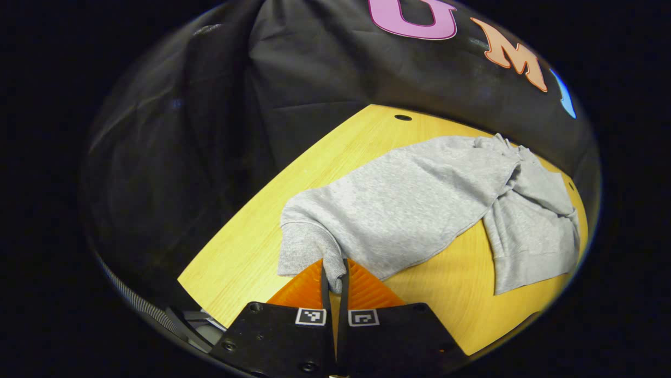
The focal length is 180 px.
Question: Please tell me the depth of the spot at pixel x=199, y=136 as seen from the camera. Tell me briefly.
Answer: Maybe 0.337 metres.

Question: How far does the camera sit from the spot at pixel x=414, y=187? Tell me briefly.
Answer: That's 0.206 metres.

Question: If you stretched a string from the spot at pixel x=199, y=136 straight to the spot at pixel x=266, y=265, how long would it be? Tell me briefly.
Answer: I get 0.427 metres.

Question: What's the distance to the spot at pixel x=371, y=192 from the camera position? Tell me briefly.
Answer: It's 0.202 metres away.

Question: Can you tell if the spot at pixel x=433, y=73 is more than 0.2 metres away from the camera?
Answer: Yes

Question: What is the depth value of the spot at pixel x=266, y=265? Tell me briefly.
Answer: 0.137 metres or so.

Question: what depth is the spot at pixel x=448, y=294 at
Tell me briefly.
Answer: Its depth is about 0.104 metres.

